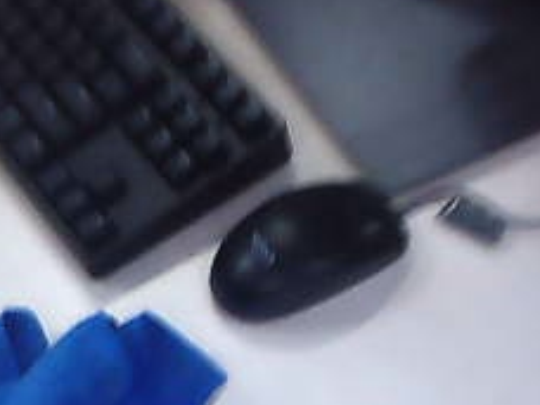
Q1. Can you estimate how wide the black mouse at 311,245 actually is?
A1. 6.1 centimetres

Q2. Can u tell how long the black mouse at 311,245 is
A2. 10.9 centimetres

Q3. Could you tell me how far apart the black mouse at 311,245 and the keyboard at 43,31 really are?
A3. 21.3 centimetres

